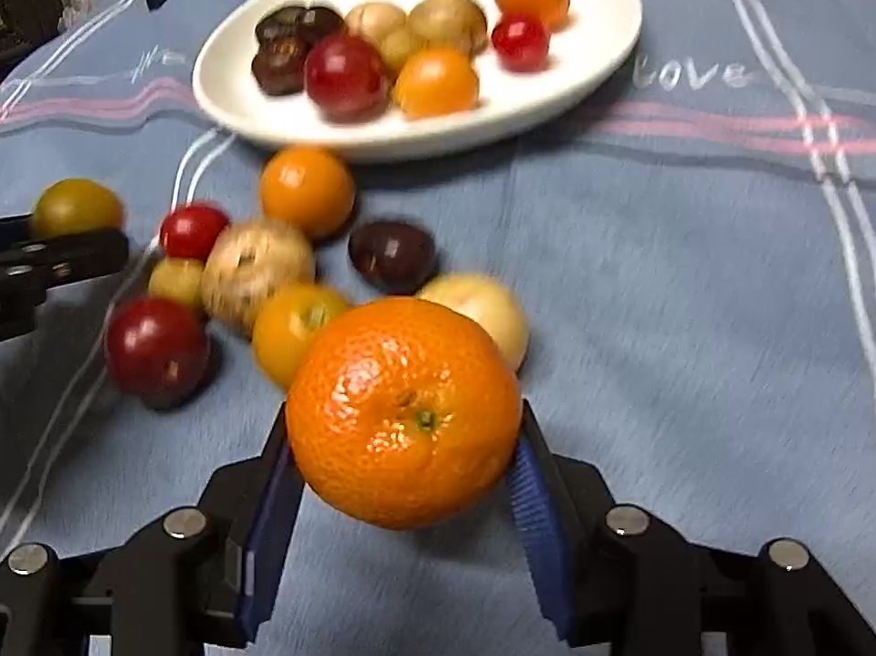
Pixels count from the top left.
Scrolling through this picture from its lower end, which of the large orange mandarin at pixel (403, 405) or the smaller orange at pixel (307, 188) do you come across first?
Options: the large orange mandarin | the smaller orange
the large orange mandarin
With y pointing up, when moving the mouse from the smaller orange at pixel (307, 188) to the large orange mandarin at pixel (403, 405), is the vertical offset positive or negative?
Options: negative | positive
negative
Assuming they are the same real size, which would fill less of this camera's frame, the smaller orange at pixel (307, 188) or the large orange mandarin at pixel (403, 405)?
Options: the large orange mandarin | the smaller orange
the smaller orange
